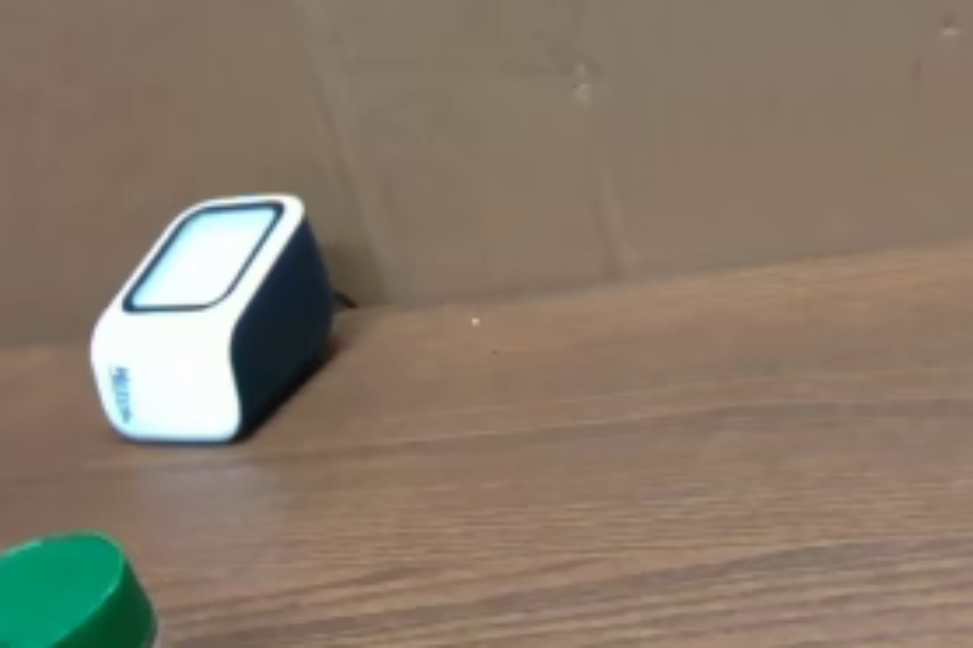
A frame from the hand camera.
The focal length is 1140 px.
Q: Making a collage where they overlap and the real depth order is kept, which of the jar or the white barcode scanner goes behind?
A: the white barcode scanner
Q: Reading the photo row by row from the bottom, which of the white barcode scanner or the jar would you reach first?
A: the jar
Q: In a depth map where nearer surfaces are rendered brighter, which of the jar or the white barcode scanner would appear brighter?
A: the jar
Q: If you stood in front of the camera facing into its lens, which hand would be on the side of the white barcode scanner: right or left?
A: right
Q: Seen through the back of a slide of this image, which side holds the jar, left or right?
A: right
